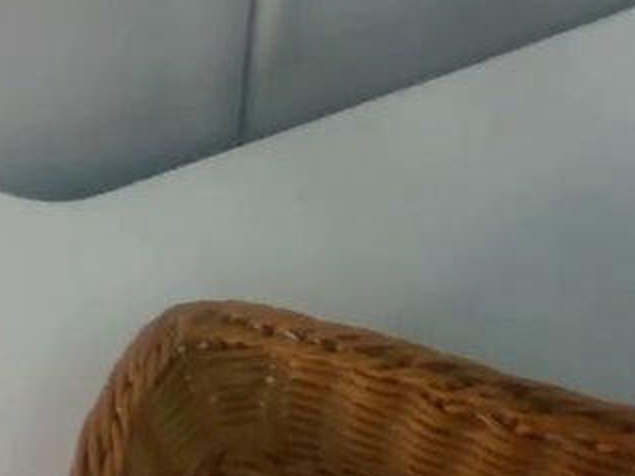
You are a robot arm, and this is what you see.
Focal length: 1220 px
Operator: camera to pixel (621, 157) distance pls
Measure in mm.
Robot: Approximately 513 millimeters.
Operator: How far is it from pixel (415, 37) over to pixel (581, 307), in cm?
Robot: Approximately 14.9 centimeters.
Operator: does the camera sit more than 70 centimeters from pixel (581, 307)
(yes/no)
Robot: No.
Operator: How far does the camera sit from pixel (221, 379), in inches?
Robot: Approximately 15.5 inches.
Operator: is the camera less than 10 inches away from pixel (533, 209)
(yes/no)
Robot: No.
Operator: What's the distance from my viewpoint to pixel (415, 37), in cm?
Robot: Approximately 55.0 centimeters.
